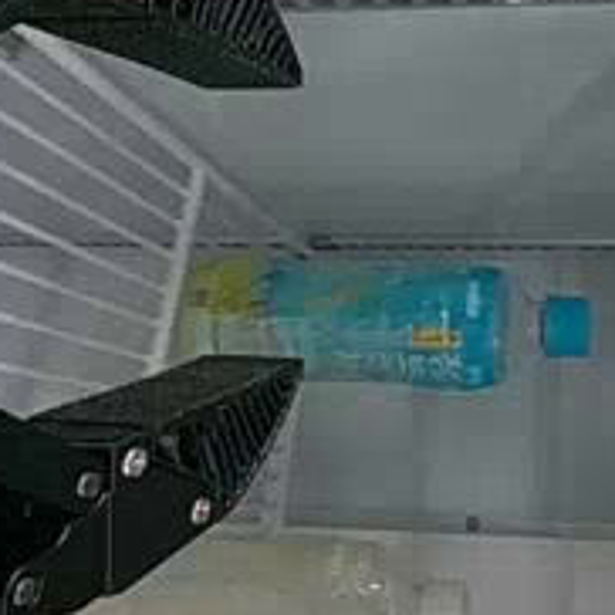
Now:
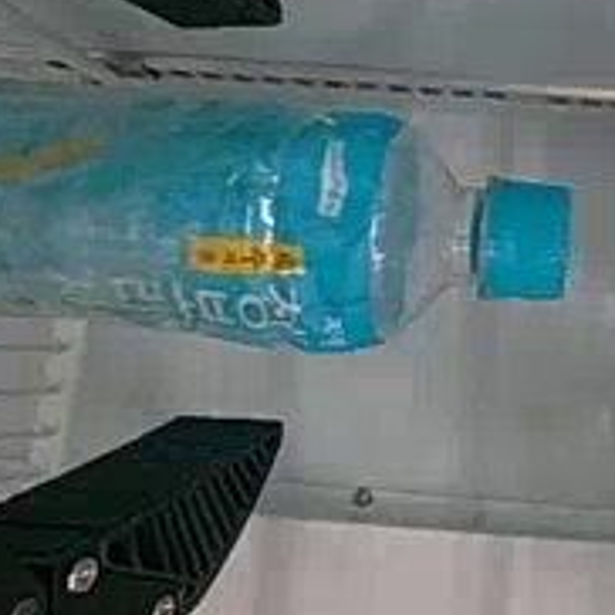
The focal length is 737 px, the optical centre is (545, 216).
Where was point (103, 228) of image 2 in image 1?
[368, 328]
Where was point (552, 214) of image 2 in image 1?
[580, 309]
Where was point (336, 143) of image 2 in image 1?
[474, 282]
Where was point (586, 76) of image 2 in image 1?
[602, 232]
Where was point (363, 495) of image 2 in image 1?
[473, 521]
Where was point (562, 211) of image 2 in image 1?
[585, 307]
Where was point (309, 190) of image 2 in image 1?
[462, 305]
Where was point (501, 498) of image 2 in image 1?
[566, 518]
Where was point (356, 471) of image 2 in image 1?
[467, 504]
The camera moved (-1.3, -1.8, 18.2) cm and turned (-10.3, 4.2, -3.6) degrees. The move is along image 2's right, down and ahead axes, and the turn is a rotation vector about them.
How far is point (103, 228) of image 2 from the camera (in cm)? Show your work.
In image 1: (368, 328)
Lens distortion: small
With the camera's turn undone = (368, 328) rotated by (10.3, -4.2, 3.6) degrees = (309, 182)
Parallax in x = 309 − 103 = 206 px
Pixels from centre = 309 − 545 = -236 px
Depth = (focal length × move right − pixels from centre × move ahead) ÷ parallax = (737 × (-1.3) − (-236) × 18.2) ÷ 206 = (-958.1 − (-4295.2)) ÷ 206 = 3337.1 ÷ 206 = 16.2 cm
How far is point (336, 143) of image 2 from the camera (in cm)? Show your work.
In image 1: (474, 282)
Lens distortion: small
With the camera's turn undone = (474, 282) rotated by (10.3, -4.2, 3.6) degrees = (419, 143)
Parallax in x = 419 − 336 = 83 px
Pixels from centre = 419 − 545 = -126 px
Depth = (focal length × move right − pixels from centre × move ahead) ÷ parallax = (737 × (-1.3) − (-126) × 18.2) ÷ 83 = (-958.1 − (-2293.2)) ÷ 83 = 1335.1 ÷ 83 = 16.1 cm
